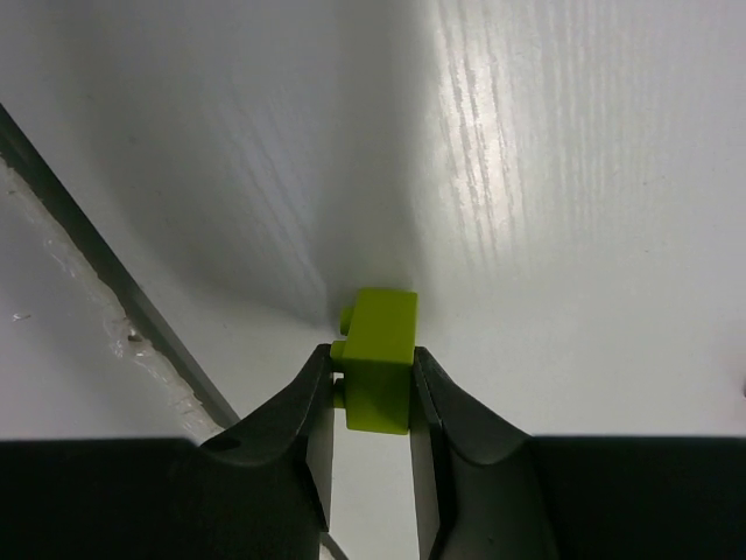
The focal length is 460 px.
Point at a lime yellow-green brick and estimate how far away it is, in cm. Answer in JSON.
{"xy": [374, 358], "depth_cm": 12.5}
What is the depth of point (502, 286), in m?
0.152
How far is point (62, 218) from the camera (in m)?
0.132
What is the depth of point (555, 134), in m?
0.123
